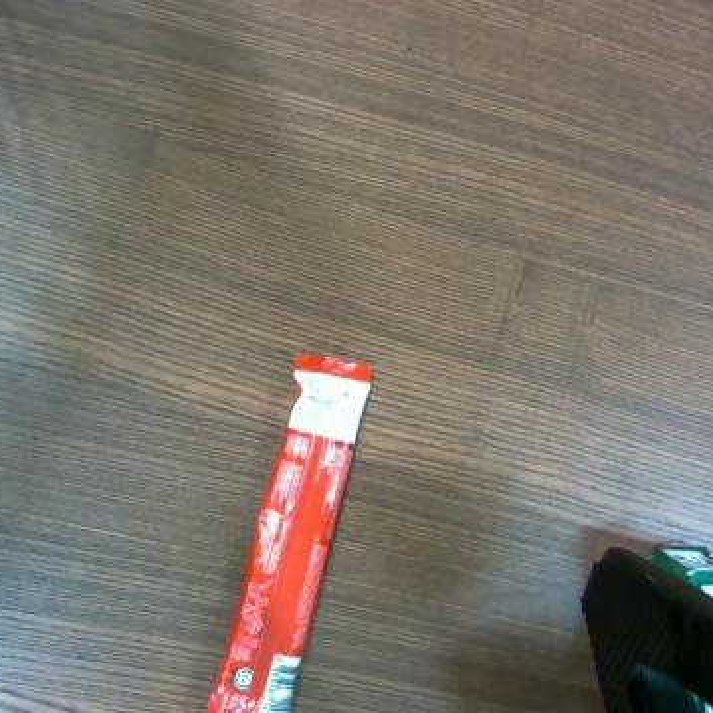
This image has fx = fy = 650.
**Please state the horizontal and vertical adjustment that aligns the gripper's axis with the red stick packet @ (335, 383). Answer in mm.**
25 mm right / 48 mm down

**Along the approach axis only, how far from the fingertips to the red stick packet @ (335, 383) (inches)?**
about 6 in

